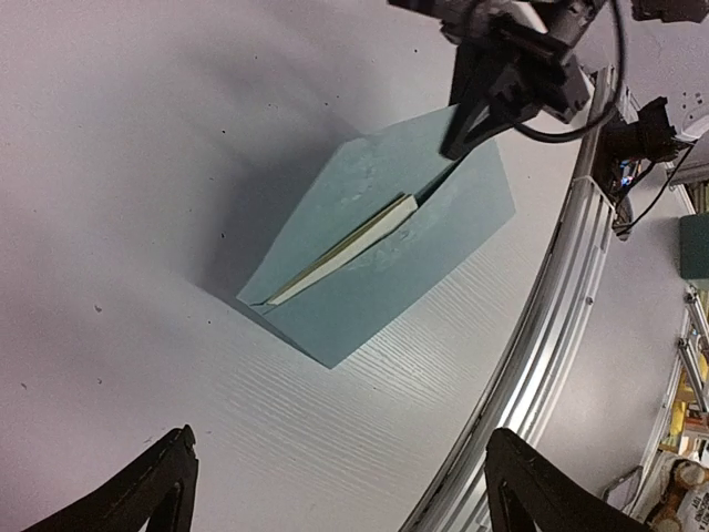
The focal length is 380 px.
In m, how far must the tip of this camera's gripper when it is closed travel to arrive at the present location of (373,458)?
0.275

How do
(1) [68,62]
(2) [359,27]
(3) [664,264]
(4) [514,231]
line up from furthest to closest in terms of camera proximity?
(3) [664,264] → (4) [514,231] → (2) [359,27] → (1) [68,62]

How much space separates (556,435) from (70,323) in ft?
1.853

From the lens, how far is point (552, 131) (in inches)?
18.25

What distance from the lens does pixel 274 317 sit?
0.268 metres

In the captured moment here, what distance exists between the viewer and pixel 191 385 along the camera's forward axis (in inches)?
10.88

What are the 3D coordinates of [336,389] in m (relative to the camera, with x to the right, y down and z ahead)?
(-0.007, 0.115, 0.320)

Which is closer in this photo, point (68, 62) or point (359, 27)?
point (68, 62)

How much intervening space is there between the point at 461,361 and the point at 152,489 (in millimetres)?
353

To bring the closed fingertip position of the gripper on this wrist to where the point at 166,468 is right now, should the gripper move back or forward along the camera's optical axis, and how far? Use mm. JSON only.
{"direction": "back", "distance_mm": 19}

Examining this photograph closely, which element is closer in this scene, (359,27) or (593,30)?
(359,27)

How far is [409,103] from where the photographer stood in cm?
37.3

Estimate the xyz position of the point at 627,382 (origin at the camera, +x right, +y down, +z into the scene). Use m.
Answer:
(0.485, 0.211, 0.497)

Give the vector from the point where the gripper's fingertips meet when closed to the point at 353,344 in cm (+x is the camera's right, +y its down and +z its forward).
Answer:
(0.8, 1.7, 21.4)

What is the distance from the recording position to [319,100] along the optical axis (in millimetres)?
336

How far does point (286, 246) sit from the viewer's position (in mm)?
261

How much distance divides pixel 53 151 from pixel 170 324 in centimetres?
18.1

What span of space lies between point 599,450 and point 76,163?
2.546 ft

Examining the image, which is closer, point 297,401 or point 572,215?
point 297,401

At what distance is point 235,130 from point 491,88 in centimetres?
21.0

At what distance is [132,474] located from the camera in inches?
2.53

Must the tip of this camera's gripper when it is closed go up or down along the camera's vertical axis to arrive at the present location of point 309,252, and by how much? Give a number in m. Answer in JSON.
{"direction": "up", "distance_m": 0.058}

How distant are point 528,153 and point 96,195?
483mm

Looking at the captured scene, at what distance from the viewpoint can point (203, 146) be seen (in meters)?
0.294

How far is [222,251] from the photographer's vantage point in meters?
0.295

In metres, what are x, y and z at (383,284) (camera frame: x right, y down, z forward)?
(0.032, 0.020, 0.308)

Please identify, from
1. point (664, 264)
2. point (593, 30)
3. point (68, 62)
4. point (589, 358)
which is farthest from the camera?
point (664, 264)
